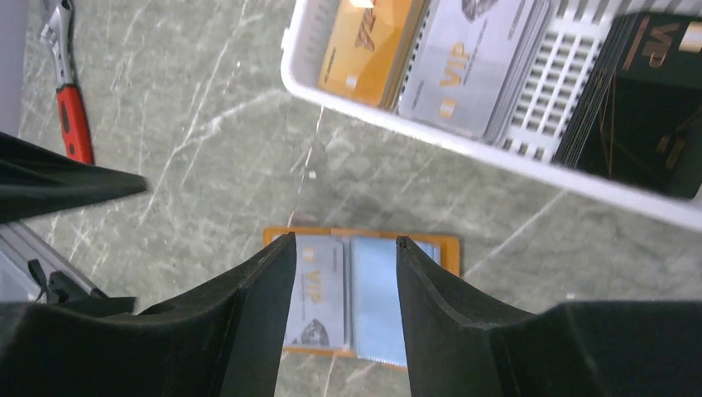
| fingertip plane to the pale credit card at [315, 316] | 30 millimetres. |
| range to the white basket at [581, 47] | 208 millimetres. |
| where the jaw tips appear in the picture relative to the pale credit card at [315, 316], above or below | Above. |
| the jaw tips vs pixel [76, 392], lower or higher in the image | Higher. |
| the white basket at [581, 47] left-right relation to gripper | Right. |
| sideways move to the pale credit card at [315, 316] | 28 millimetres left. |
